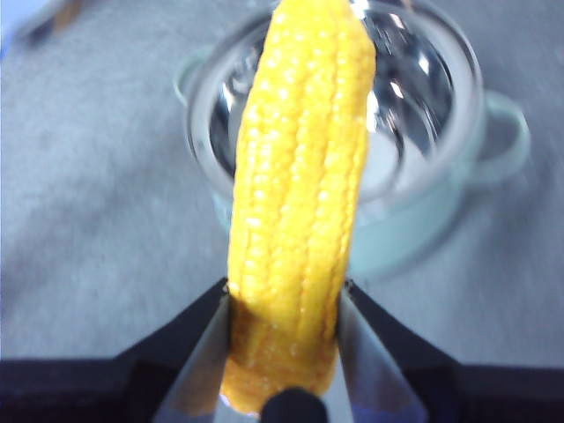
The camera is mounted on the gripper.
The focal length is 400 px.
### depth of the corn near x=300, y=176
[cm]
10.8

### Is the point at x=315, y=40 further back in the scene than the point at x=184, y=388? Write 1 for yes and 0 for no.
1

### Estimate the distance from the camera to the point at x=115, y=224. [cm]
47.7

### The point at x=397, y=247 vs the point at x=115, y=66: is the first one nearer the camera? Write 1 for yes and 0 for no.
1

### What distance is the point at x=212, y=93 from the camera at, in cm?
36.5

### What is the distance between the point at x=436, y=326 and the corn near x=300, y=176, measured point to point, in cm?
29.3

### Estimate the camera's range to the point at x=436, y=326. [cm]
34.9

